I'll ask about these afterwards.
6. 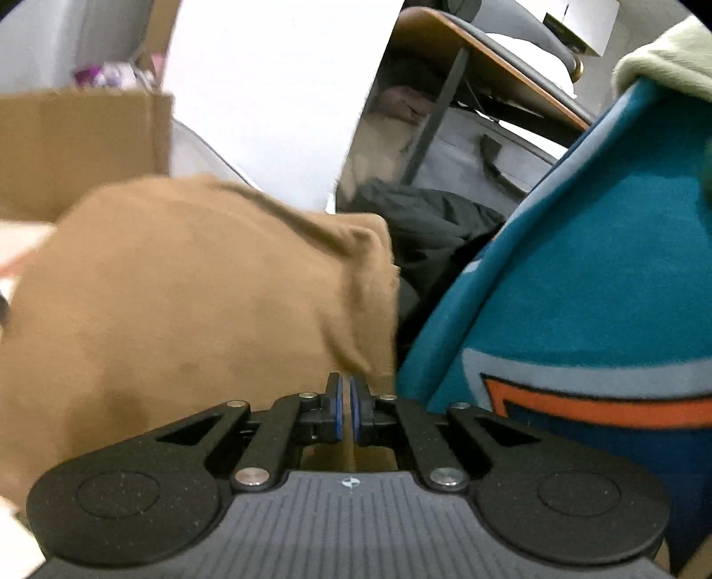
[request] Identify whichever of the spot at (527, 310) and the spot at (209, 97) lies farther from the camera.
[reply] the spot at (209, 97)
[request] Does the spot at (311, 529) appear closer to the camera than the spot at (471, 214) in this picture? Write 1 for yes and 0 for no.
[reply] 1
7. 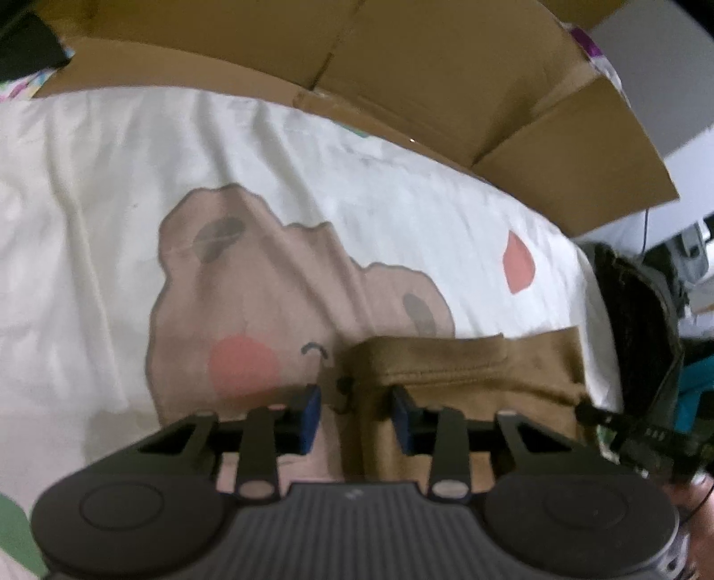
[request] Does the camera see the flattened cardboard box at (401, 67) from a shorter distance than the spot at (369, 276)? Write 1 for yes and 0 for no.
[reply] 0
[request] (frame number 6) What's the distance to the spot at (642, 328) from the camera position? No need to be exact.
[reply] 6 centimeters
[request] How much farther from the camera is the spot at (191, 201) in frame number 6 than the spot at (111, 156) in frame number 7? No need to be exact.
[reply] 10 centimeters
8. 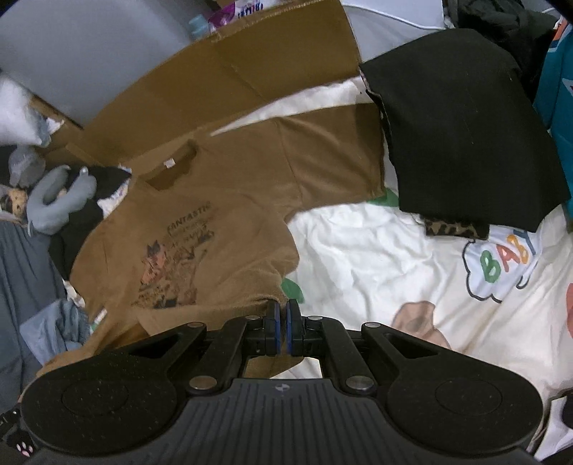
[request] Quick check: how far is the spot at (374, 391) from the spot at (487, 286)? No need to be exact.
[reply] 32 centimeters
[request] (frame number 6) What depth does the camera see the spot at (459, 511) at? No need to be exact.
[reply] 5 centimeters
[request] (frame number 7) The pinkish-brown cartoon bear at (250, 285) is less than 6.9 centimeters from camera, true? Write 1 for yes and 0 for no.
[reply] 0
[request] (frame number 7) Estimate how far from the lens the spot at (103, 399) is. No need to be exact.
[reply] 11 centimeters
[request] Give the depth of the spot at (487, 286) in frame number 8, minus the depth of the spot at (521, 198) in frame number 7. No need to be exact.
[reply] -10 centimeters
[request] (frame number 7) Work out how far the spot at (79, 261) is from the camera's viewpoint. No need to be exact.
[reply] 12 centimeters
